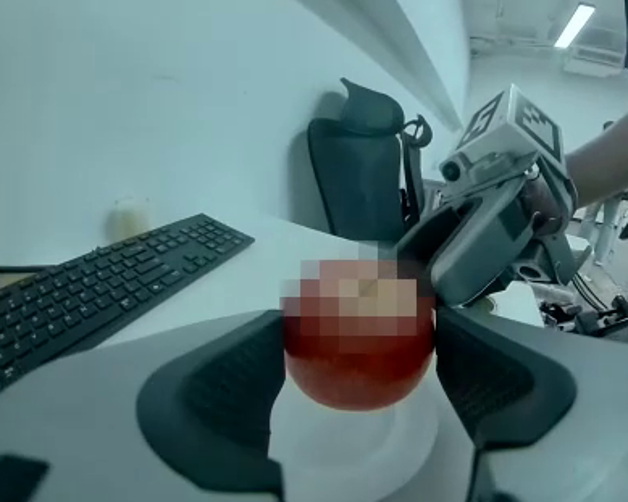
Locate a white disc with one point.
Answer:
(344, 464)

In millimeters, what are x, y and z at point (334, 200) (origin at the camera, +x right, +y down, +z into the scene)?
(60, -146, 706)

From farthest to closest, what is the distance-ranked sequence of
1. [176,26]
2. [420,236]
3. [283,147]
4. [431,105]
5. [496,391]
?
[431,105]
[283,147]
[176,26]
[420,236]
[496,391]

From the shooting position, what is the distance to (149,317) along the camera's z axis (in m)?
0.254

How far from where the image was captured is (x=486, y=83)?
2.667m

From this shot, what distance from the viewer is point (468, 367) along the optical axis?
68 millimetres

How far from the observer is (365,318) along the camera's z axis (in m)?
0.089

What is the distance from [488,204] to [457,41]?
268.4 centimetres

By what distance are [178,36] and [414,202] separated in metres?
1.078

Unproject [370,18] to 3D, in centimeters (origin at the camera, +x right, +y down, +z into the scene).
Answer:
(18.2, -89.5, 65.8)

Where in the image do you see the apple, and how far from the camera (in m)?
[357,339], 0.087 m

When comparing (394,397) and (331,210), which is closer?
(394,397)

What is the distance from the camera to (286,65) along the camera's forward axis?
0.515 metres

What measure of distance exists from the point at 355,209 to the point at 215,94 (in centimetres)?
52.4

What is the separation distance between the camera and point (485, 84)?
2691mm

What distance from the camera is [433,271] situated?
0.364 ft

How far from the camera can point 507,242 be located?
0.361ft

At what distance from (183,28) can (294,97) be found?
333 millimetres

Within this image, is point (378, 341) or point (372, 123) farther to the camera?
point (372, 123)
